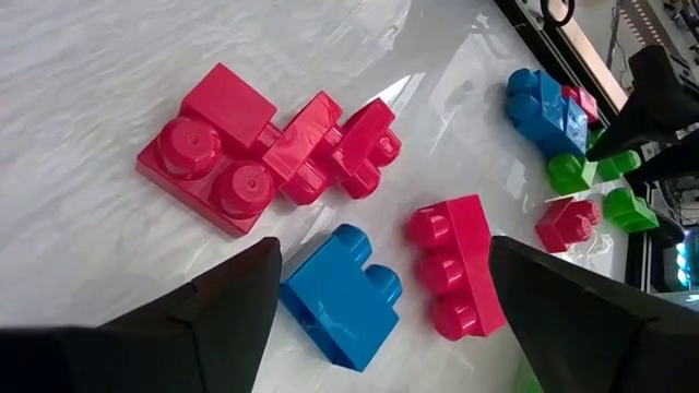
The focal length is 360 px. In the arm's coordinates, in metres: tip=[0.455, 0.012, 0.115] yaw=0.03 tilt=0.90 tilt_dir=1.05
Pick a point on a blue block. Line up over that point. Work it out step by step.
Blue block: pixel (339, 298)
Going straight down, the gripper lands at: (257, 293)
Error right in the image: about 0.033 m
Error up in the image: about -0.003 m
Image right, in the arm's axes = (cos(yaw), sin(yaw)) = (cos(0.03), sin(0.03)) = (1.000, 0.030)
Image up, in the arm's axes = (-sin(yaw), cos(yaw)) = (-0.030, 1.000)
Move = error right * image right + error up * image up = 0.033 * (1.000, 0.030) + (-0.003) * (-0.030, 1.000) = (0.033, -0.002) m
Target = tip + move = (0.455, 0.012) + (0.033, -0.002) = (0.488, 0.010) m
Distance to move = sqrt(0.033^2 + (-0.002)^2) = 0.033 m
Lined up before moving (within 0.02 m)? 0.033 >= 0.02, so no
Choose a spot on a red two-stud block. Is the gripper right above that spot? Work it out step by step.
Red two-stud block: pixel (220, 158)
Going straight down, the gripper lands at: (257, 293)
Error right in the image: about -0.034 m
Error up in the image: about 0.063 m
Image right, in the arm's axes = (cos(yaw), sin(yaw)) = (cos(0.03), sin(0.03)) = (1.000, 0.030)
Image up, in the arm's axes = (-sin(yaw), cos(yaw)) = (-0.030, 1.000)
Move = error right * image right + error up * image up = -0.034 * (1.000, 0.030) + 0.063 * (-0.030, 1.000) = (-0.036, 0.062) m
Target = tip + move = (0.455, 0.012) + (-0.036, 0.062) = (0.419, 0.074) m
Distance to move = sqrt((-0.036)^2 + 0.062^2) = 0.072 m
Lined up (within 0.02 m)? 0.072 >= 0.02, so no
